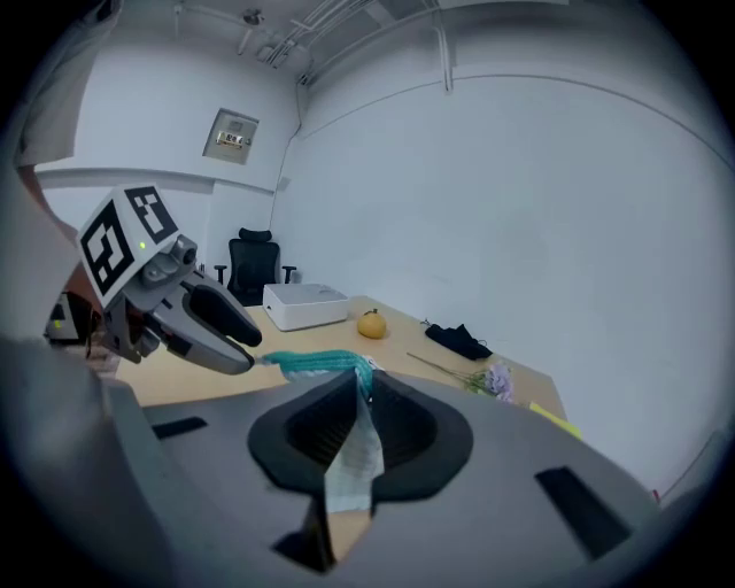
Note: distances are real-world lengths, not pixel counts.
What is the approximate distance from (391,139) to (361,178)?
0.990 feet

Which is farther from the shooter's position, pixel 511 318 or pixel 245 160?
pixel 245 160

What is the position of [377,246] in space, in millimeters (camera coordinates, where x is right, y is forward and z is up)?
(58, 952, 221)

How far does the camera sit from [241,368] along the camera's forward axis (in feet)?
0.42

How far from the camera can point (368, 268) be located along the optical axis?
1002 mm

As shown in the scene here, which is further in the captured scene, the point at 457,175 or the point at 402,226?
the point at 402,226

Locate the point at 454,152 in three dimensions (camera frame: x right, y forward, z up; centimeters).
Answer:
(40.8, 64.3, 62.6)

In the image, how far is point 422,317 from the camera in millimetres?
804

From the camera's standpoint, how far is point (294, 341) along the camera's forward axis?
17.09 inches

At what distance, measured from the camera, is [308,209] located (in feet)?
4.52

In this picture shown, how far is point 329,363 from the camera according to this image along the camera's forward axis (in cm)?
13.0

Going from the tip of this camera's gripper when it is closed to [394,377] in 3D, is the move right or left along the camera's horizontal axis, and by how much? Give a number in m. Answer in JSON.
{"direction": "right", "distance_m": 0.023}

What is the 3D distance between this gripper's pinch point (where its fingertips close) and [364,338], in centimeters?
45.1

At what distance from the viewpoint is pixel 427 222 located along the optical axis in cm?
76.4

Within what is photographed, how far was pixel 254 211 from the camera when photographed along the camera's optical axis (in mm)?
1596

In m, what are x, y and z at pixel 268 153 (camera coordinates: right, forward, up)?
(-1.067, 1.460, 1.437)

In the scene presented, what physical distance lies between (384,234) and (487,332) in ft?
2.26

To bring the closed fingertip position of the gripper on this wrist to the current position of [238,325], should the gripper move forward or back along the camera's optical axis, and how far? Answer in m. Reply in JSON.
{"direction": "forward", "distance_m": 0.066}

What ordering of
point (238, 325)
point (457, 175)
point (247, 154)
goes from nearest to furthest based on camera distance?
point (238, 325)
point (457, 175)
point (247, 154)

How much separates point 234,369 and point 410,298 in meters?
0.79

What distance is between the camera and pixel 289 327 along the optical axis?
0.47 metres

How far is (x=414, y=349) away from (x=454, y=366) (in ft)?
0.45

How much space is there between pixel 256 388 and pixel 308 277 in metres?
1.21

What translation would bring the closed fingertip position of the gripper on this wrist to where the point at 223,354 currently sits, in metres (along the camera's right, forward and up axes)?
(-0.114, 0.010, -0.005)

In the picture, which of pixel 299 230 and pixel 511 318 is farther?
pixel 299 230

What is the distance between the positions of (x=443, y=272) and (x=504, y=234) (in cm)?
29.7

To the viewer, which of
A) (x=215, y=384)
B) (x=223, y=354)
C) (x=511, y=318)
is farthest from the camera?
(x=511, y=318)
